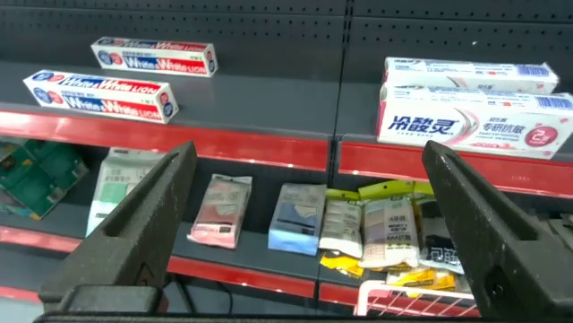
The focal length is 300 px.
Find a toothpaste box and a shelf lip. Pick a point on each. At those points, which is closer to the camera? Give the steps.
Toothpaste box: at (156, 56), depth ≈ 48.4 cm
Shelf lip: at (520, 175), depth ≈ 33.1 cm
Compare the depths: 33.1 < 48.4
Closer: shelf lip
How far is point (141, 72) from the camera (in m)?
0.511
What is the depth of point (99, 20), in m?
0.654
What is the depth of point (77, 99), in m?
0.400
